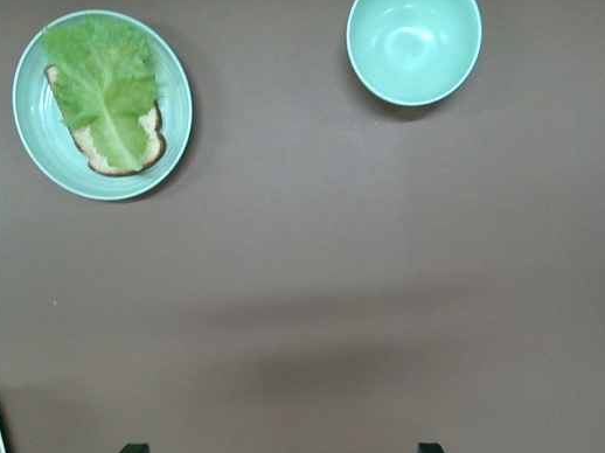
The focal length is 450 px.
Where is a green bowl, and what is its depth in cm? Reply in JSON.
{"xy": [415, 47], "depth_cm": 49.0}
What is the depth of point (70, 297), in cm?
55.9
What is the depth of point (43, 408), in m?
0.58
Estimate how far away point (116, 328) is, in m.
0.56
